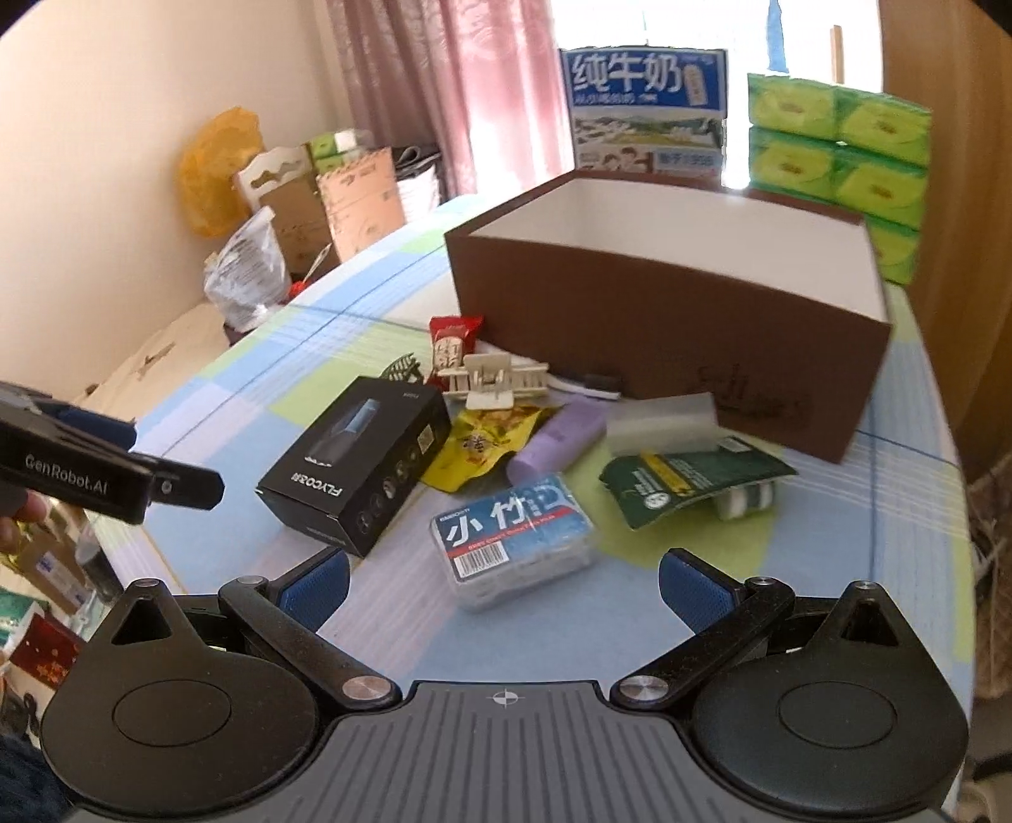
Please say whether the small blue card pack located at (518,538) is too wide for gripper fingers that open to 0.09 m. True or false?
false
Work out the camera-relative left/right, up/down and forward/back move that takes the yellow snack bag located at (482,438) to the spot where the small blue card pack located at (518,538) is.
right 0.022 m; down 0.053 m; back 0.077 m
